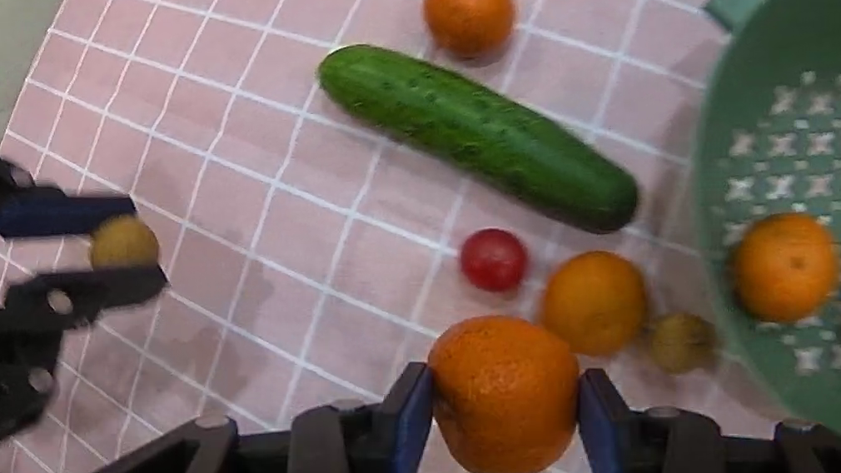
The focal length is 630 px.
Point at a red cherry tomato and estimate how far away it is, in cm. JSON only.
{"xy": [490, 255], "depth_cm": 26.0}
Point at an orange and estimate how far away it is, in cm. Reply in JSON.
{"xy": [505, 379], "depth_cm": 13.2}
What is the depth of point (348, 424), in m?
0.098
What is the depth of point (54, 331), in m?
0.127
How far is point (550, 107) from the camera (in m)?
0.287
